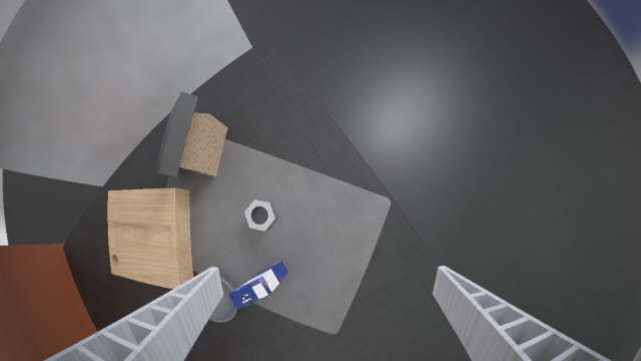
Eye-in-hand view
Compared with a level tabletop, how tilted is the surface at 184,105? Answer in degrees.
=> 47
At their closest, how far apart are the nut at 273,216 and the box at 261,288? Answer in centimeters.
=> 4.6
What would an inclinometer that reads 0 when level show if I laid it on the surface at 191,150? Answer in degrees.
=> 0
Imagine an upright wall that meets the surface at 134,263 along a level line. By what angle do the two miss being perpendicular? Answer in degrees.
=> 0
